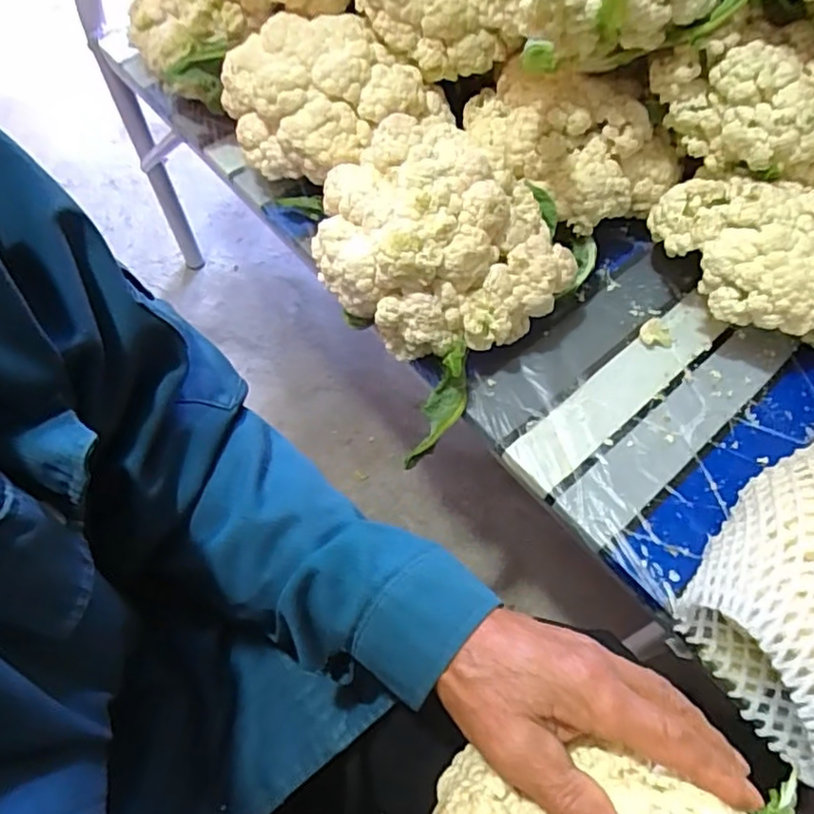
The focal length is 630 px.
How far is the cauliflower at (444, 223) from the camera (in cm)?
50.2
